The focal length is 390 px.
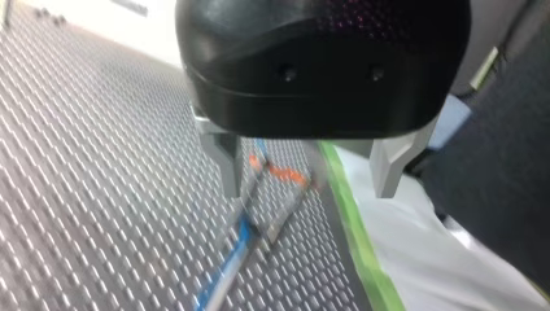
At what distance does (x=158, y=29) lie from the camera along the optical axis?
100.6cm

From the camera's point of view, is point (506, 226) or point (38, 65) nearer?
point (38, 65)

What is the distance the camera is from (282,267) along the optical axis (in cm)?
41.2

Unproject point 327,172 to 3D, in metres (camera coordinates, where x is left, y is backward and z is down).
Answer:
(-0.086, -0.702, 0.009)

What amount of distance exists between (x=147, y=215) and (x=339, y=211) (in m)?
0.299

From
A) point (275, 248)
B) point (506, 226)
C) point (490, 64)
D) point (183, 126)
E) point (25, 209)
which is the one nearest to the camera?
point (25, 209)

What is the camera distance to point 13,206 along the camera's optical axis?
321 millimetres

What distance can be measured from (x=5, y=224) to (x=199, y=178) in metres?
0.218

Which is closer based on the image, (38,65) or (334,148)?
(38,65)

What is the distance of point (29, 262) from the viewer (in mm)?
285

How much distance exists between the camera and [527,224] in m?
0.732

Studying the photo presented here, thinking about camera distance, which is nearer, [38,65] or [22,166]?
[22,166]

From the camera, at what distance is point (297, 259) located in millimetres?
437

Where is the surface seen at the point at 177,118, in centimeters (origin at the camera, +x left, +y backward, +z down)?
(15.8, -60.7, -7.6)

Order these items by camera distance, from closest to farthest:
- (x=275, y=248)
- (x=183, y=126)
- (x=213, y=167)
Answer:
(x=275, y=248), (x=213, y=167), (x=183, y=126)

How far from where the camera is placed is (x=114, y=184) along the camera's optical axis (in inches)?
15.88

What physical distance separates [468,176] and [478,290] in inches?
11.93

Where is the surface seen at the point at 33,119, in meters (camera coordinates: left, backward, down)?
(0.270, -0.434, -0.053)

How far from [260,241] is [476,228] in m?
0.556

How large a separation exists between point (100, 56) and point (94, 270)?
0.483 meters

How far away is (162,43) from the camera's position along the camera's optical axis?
910 mm

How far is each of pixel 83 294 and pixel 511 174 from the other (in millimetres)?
754

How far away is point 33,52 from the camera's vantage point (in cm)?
56.9
